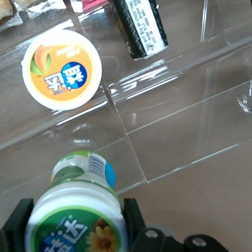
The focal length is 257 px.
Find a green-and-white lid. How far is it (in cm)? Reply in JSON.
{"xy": [76, 234], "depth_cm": 12.8}
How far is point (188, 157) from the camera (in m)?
0.363
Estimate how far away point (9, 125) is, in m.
0.352
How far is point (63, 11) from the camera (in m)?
0.322
